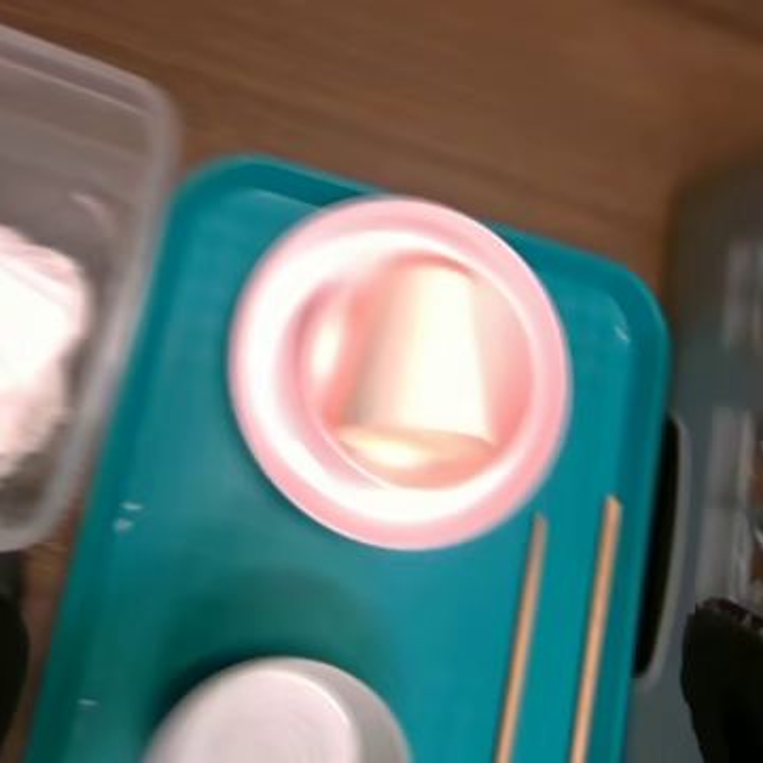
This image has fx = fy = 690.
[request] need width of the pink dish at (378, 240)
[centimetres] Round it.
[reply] about 19 centimetres
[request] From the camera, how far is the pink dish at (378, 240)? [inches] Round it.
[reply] about 15 inches
